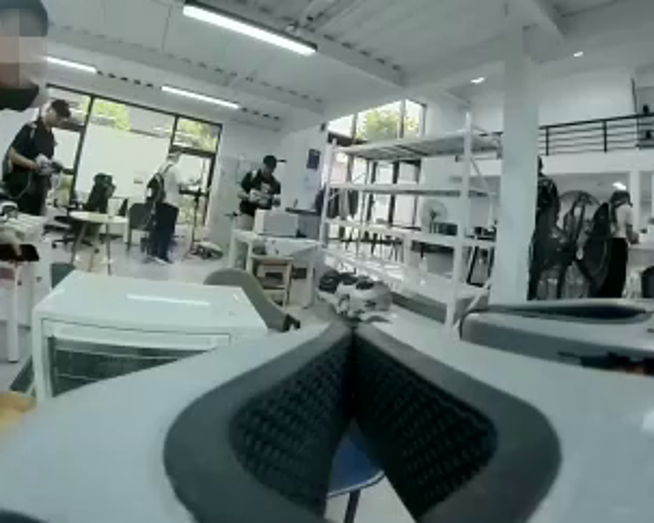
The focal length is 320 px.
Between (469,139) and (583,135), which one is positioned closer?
(469,139)

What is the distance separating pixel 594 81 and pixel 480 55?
4.35m

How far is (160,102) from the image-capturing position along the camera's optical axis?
4.42 meters

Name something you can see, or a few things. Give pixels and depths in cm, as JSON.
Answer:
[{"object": "oven", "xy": [124, 325], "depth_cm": 55.3}]

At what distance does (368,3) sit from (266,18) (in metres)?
1.02

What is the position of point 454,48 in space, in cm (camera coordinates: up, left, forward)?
(213.3, -132.6, 269.7)

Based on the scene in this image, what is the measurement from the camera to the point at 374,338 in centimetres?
10.6

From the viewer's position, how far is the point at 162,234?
4644mm

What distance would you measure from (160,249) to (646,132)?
880.4 cm

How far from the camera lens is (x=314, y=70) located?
3.74 meters

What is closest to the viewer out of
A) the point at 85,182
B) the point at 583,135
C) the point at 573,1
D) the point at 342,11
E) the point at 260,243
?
the point at 573,1

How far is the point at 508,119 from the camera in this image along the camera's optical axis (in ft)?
7.71

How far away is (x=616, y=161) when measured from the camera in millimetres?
4898

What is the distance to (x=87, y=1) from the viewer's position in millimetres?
2296

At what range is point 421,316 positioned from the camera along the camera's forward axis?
10.840 feet

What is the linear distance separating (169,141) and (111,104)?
1088 millimetres

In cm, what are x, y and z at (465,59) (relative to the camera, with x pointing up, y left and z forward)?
(198.4, -141.6, 267.4)
